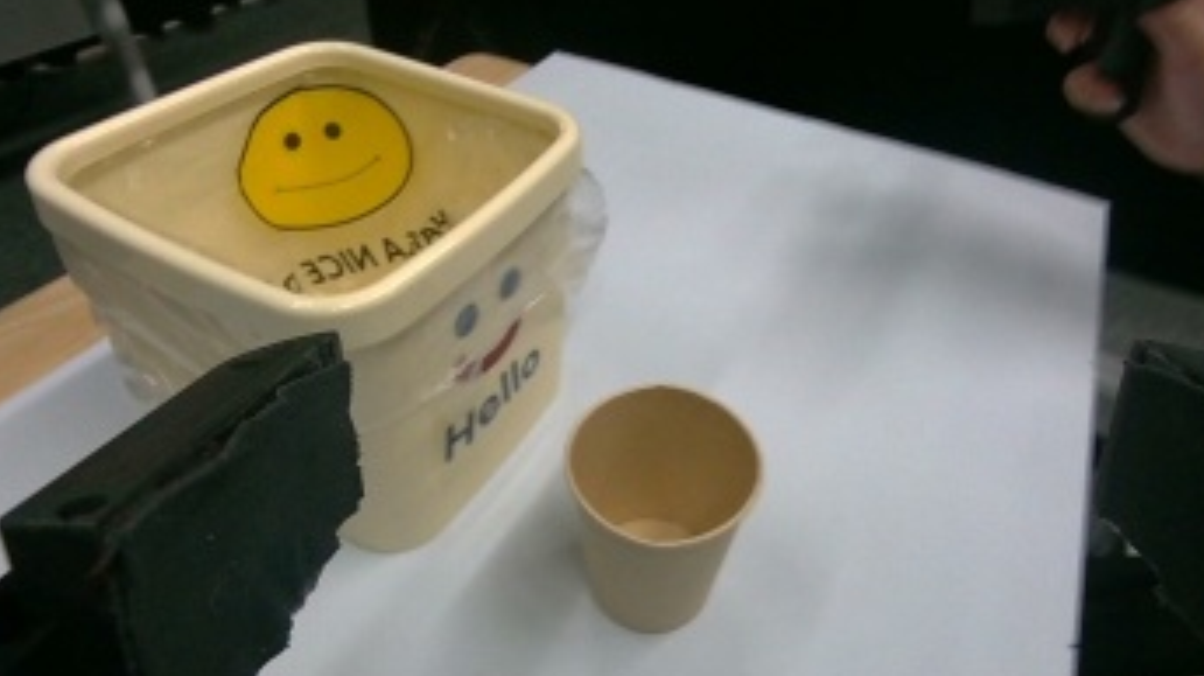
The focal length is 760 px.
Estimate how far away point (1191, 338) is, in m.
1.358
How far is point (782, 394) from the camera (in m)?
0.420
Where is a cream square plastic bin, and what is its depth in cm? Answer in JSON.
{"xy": [306, 267], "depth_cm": 39.4}
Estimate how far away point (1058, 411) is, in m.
0.424
